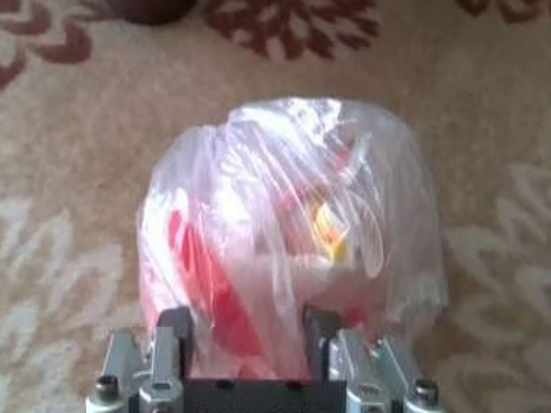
Query: the depth at the point at x=262, y=193? [inches] Format: JSON
Result: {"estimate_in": 8.5}
Query: Depth comparison between the point at x=32, y=407 and the point at x=404, y=110: which is farther? Format: JSON
Result: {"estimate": "point at x=404, y=110"}
Query: At what distance from the camera does the point at x=469, y=86 appear? [inches] Format: JSON
Result: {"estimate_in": 19.5}
